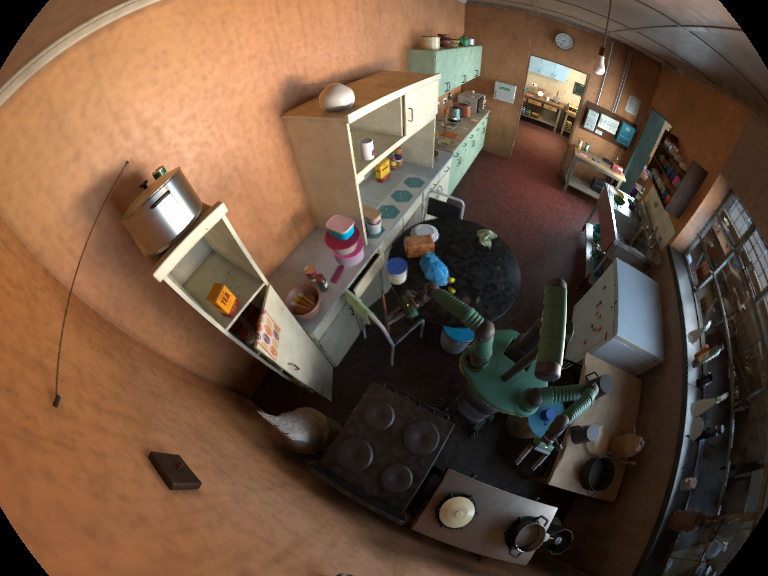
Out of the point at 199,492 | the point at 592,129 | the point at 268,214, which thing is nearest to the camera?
the point at 199,492

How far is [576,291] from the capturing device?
8.470 ft

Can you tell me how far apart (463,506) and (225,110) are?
2.28 meters

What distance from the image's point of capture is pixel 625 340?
1.33 m

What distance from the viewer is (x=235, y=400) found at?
1.73m

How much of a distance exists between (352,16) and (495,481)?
379.8cm

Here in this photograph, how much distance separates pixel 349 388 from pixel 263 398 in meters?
0.84

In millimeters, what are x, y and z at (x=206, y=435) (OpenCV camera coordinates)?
(-737, 612, 814)

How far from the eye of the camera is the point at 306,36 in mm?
1078

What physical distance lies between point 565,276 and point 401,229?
2.11 meters

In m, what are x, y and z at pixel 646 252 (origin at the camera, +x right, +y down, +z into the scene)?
(2.764, -0.374, 1.812)

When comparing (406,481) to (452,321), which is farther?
(452,321)

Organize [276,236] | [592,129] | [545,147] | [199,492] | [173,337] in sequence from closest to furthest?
[199,492]
[173,337]
[276,236]
[592,129]
[545,147]

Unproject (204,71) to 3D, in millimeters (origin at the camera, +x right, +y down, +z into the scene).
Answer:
(-850, -1026, 754)

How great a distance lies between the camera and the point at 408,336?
2459mm

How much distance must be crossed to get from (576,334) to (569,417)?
5.264 feet

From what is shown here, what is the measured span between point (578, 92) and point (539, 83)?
3.527ft

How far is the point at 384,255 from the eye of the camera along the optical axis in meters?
2.18

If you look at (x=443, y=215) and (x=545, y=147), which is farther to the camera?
(x=545, y=147)

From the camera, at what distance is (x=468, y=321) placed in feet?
3.54

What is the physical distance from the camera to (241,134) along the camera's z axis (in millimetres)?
1151

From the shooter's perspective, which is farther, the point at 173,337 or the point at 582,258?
the point at 582,258

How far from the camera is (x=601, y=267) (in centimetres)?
244.8
